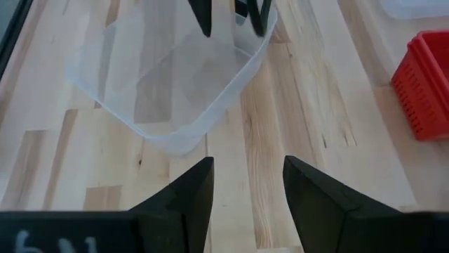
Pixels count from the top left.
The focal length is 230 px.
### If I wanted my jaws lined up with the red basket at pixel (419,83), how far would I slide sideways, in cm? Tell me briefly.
I'd say 19.8cm right.

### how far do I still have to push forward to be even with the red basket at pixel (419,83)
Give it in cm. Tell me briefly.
I'd say 15.4cm.

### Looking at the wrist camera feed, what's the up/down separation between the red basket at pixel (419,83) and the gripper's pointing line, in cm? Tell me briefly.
Just 1.6cm up.

